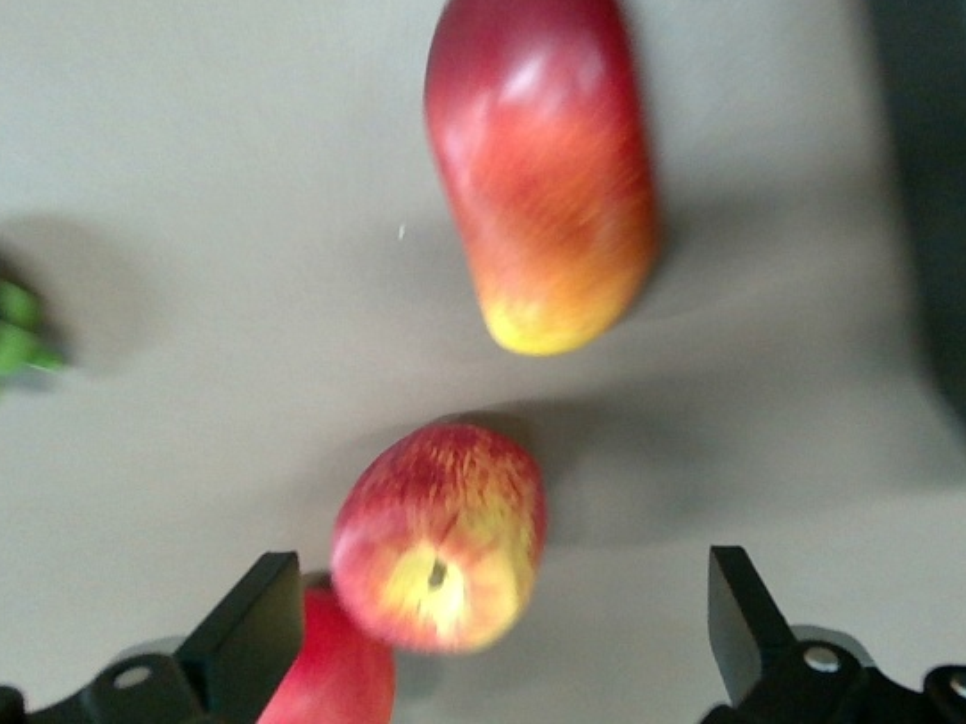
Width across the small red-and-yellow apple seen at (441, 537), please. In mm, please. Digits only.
70
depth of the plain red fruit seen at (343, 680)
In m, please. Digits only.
0.26
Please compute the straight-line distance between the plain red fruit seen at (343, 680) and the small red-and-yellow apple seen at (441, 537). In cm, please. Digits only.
9
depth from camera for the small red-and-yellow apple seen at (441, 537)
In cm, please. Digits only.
21
